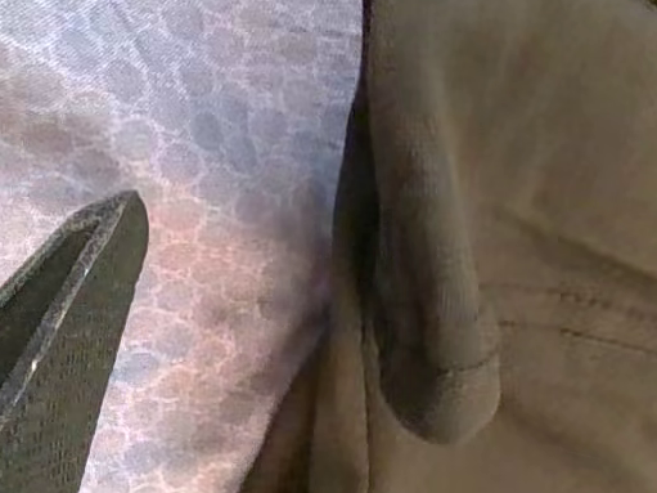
Query: Give me the range from the camera to the surface at <433, 45>. (Unit: inches) Format: JSON
Result: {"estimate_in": 5.3}
Query: Is the surface at <271, 473> farther from the camera than the surface at <193, 180>, or is it the other way around? Format: JSON
Result: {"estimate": "surface at <271, 473>"}
Query: Give me the depth of the surface at <563, 89>. (Unit: inches) Format: JSON
Result: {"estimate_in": 5.6}
Query: The surface at <341, 339> closer than 3 inches to the lens? Format: JSON
Result: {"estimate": false}
Query: Quick check: how far is the surface at <433, 45> from the surface at <368, 121> (inches)? Format: JSON
Result: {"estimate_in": 0.8}
